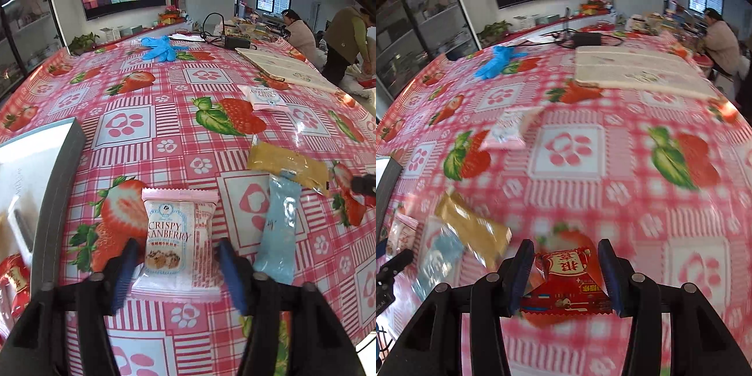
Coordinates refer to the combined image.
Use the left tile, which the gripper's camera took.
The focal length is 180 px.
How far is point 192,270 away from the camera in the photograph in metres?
0.100

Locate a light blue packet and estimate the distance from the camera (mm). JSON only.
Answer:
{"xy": [279, 228], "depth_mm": 116}

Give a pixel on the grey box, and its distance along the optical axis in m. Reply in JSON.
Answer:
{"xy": [64, 188], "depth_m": 0.132}

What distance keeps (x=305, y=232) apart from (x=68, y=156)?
0.744 ft

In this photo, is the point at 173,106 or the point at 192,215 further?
the point at 173,106

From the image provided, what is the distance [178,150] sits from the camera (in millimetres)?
168

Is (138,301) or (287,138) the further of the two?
(287,138)

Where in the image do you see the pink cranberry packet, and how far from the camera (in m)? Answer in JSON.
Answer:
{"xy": [179, 246], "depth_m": 0.105}

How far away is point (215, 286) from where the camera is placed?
0.099m

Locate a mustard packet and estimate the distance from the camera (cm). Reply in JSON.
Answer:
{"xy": [289, 166], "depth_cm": 14.3}

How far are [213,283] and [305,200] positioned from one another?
115 millimetres

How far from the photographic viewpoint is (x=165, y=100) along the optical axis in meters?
0.214

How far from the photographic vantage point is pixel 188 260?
0.102 m

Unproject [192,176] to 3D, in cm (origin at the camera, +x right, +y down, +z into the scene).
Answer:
(0.4, -1.0, 15.3)

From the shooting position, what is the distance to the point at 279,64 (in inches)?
11.88

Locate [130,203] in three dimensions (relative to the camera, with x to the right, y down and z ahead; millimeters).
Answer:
(-47, 13, 140)

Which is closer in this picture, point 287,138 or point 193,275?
point 193,275

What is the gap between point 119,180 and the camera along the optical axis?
15.2 cm

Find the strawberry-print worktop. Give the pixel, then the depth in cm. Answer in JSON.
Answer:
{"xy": [182, 95], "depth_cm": 22.0}

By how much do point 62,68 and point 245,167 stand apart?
1.915 ft

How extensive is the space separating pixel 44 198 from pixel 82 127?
0.131 meters

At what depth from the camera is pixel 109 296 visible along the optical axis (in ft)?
0.199
